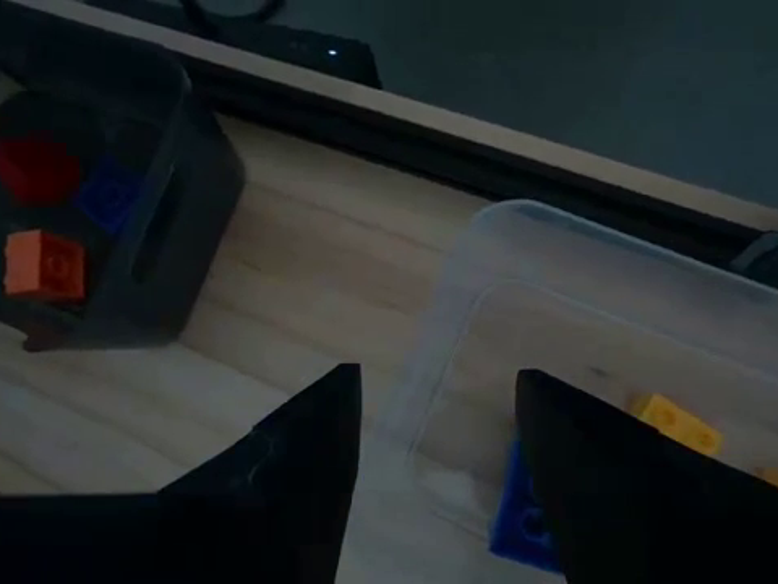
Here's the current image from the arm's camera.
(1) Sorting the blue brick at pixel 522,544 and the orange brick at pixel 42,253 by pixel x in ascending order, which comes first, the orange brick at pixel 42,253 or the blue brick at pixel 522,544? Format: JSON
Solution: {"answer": "the orange brick"}
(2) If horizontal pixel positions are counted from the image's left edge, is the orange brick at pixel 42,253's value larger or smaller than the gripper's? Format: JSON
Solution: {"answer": "smaller"}
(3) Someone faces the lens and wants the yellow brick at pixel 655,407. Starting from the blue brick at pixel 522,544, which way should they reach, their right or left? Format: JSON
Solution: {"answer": "left"}
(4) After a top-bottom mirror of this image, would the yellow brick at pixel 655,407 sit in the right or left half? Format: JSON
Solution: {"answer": "right"}
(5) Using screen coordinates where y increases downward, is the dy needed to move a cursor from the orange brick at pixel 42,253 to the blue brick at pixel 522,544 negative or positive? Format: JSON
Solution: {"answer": "positive"}
